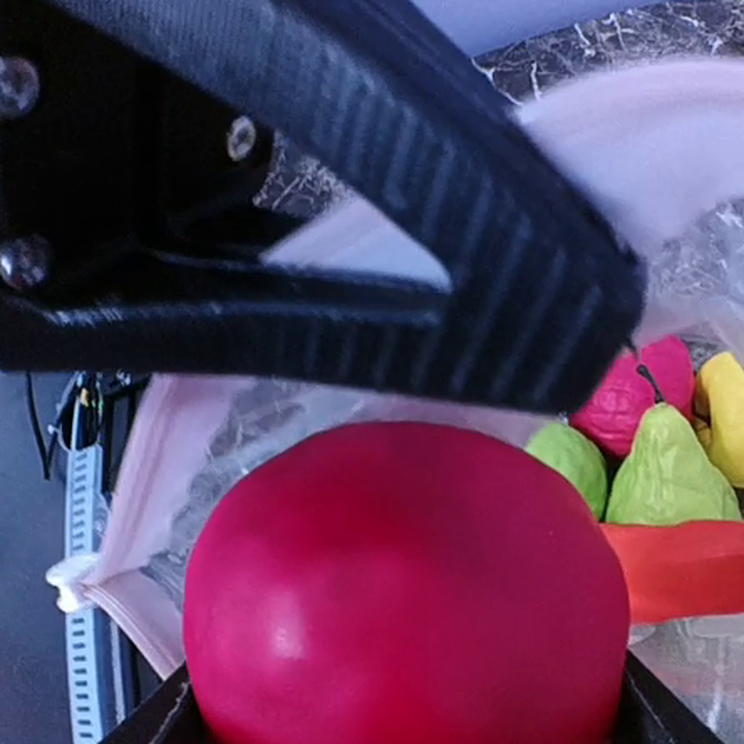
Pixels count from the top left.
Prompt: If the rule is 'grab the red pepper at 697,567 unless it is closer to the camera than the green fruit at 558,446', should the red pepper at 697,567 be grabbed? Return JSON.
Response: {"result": "no"}

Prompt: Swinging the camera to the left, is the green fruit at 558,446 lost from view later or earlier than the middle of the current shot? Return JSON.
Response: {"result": "earlier"}

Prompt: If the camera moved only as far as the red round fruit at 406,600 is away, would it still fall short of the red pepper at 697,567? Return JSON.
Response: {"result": "yes"}

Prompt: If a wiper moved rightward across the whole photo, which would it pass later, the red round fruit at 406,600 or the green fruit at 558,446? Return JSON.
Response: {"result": "the green fruit"}

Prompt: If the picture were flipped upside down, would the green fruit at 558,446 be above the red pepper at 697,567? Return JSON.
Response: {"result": "no"}

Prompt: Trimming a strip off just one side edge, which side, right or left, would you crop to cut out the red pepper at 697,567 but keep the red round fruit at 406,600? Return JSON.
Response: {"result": "right"}

